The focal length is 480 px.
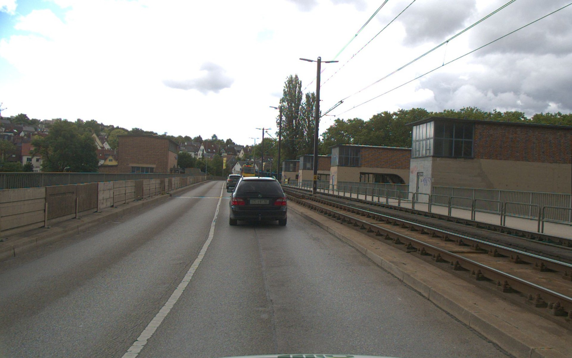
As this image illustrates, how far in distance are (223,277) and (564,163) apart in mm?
32359

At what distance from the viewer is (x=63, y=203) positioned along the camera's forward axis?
40.0 ft

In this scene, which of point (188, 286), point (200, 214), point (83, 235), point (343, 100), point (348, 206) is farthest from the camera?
point (343, 100)

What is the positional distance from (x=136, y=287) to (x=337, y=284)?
2834mm

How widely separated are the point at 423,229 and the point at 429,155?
65.7 feet

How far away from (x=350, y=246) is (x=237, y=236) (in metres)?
3.23

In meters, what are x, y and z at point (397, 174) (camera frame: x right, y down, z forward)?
(13.64, -0.13, 61.36)

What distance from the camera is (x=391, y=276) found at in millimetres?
7571

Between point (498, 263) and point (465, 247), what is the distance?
1917 mm

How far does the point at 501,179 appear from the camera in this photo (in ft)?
106

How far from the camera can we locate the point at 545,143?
32.7 metres

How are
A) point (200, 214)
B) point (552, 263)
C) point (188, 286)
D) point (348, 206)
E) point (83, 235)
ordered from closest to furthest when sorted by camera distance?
point (188, 286), point (552, 263), point (83, 235), point (200, 214), point (348, 206)

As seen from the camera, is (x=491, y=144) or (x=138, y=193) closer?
(x=138, y=193)

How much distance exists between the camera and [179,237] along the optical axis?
11669 millimetres

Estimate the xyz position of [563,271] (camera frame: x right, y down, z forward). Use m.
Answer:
(4.40, 1.47, 7.74)

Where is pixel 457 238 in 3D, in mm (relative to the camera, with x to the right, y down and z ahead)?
(4005, 1432, 11560)

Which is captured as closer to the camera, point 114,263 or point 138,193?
point 114,263

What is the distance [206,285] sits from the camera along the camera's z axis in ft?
22.6

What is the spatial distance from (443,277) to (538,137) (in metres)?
29.7

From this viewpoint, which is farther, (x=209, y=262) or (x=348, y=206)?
(x=348, y=206)

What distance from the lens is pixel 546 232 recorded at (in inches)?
628

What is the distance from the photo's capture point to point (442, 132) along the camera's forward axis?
1338 inches

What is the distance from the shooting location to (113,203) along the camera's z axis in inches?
679
